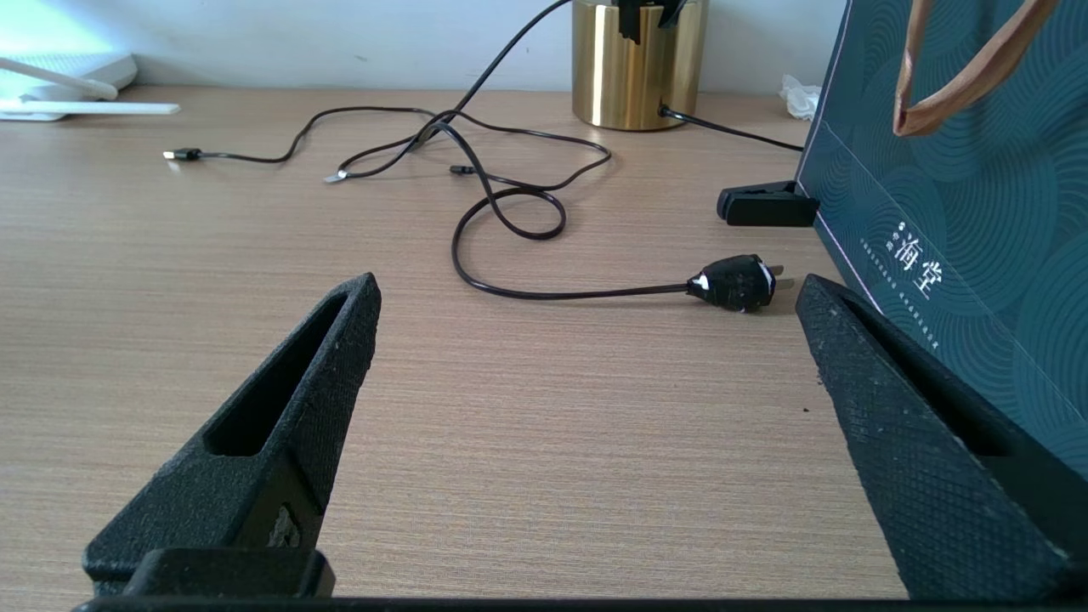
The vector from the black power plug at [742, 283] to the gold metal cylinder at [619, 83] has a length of 0.25m.
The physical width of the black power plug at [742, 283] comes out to 0.03m.
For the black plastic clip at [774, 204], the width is 0.03m.
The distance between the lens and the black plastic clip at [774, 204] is 0.36m.
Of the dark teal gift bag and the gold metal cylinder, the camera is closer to the dark teal gift bag.
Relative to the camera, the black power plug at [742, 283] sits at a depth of 0.29m.
